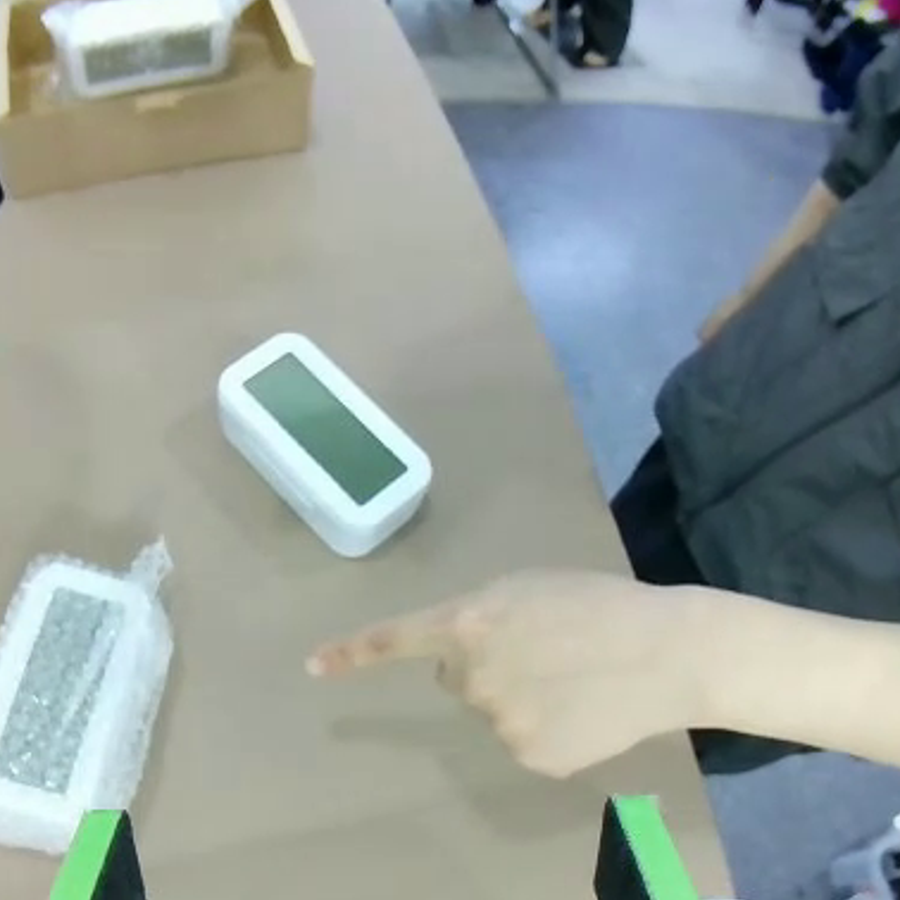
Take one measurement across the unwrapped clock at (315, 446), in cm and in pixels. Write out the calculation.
Actual size ≈ 7.9 cm
Edges: (273, 489), (366, 396)
Size in the image = √((366 - 273)² + (489 - 396)²) = 132 px
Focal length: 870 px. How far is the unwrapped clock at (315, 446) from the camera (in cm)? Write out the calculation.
Distance = focal length · actual size / size in the image = 870 · 7.9 / 132 = 52.1 cm
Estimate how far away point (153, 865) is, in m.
0.458
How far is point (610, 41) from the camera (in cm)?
201.4
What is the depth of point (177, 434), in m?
0.549
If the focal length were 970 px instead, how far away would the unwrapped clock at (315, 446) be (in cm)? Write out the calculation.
Distance = focal length · actual size / size in the image = 970 · 7.9 / 132 = 58.1 cm
